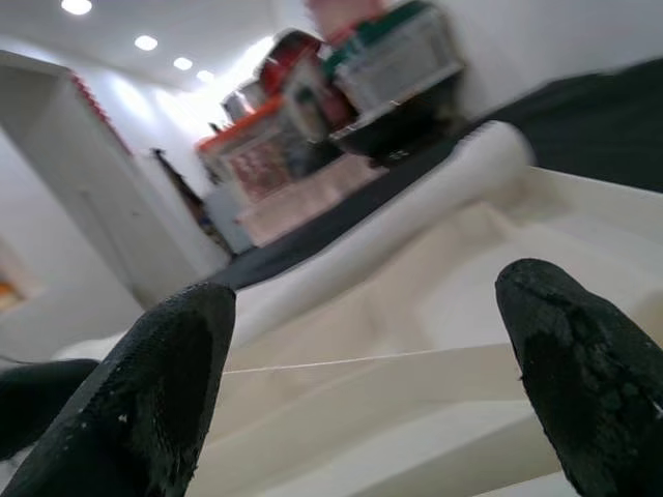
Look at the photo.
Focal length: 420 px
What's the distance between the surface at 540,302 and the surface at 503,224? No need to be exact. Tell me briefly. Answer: Roughly 24 centimeters in a straight line.
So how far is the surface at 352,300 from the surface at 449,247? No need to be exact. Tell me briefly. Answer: Looks like 8 centimeters.
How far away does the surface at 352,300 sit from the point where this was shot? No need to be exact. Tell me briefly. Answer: 29 centimeters from the camera.
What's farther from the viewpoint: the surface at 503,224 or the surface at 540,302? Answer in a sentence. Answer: The surface at 503,224 sits farther back.
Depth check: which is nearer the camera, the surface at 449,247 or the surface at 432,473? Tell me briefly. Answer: Going with the surface at 432,473.
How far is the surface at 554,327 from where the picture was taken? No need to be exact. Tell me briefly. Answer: 7 centimeters.
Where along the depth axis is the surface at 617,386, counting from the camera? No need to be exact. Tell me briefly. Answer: Close to 6 centimeters.
